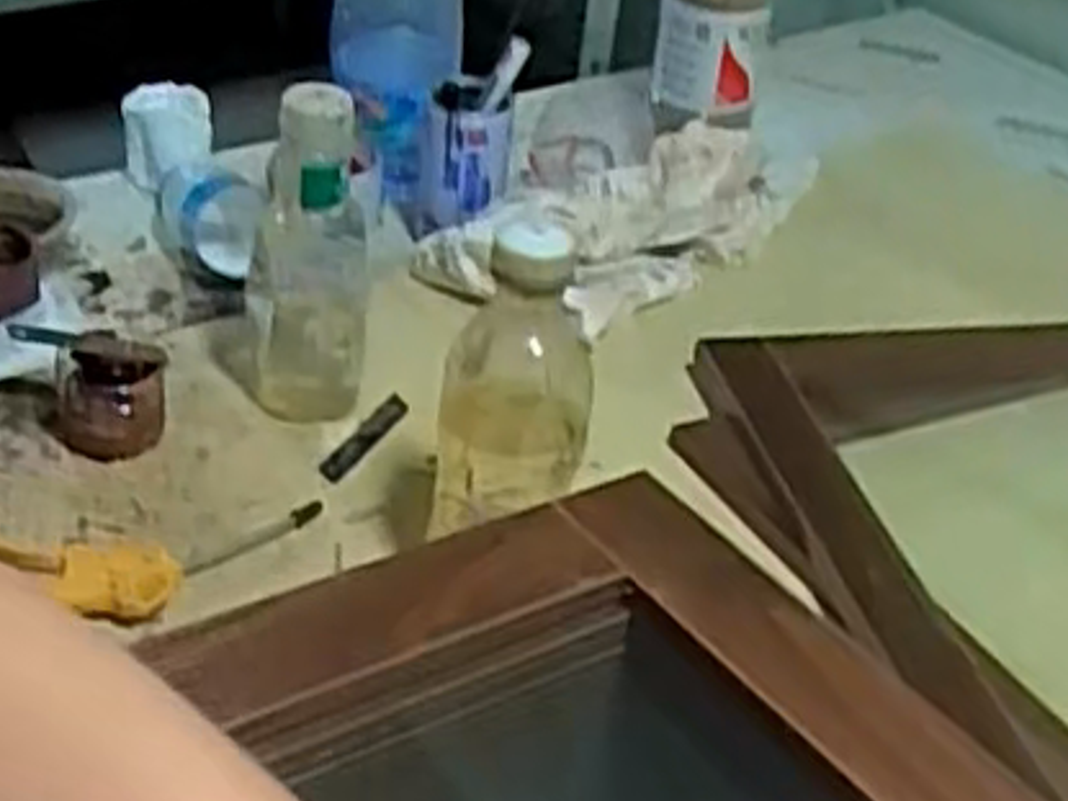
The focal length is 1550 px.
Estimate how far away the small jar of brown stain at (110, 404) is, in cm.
91.9
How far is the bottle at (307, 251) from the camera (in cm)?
90.2
